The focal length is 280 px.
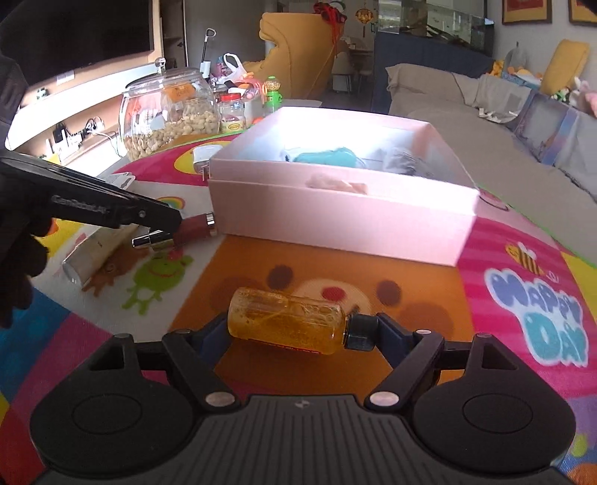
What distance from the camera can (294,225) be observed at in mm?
209

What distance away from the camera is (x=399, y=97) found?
1477 mm

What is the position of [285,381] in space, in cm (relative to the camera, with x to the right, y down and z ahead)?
(-0.9, 6.8, 13.6)

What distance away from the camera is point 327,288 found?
18.6cm

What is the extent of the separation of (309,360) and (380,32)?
7.357 ft

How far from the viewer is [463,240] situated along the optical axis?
0.181 meters

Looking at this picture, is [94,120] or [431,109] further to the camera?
[94,120]

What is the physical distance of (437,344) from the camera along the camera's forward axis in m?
0.080

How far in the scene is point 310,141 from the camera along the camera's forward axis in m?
0.348

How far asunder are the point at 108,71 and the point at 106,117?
429mm

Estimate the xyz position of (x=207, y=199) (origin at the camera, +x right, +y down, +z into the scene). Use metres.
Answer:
(-0.101, -0.055, 0.279)

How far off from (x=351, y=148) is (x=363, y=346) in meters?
0.292

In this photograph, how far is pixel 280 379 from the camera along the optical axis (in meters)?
0.136

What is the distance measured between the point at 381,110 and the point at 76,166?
2.366 meters

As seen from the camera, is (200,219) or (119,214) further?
(200,219)

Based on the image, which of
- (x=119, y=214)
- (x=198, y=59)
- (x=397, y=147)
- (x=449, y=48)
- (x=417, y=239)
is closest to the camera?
(x=119, y=214)

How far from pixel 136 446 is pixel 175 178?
0.338m

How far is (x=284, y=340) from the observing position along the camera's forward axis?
0.117 metres

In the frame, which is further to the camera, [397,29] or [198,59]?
[198,59]

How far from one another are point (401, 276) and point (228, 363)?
0.131m

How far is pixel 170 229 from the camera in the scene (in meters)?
0.184

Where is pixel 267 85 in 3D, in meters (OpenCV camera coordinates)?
(-0.167, -0.779, 1.137)

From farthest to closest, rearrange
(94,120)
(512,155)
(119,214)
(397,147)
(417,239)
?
(94,120)
(512,155)
(397,147)
(417,239)
(119,214)
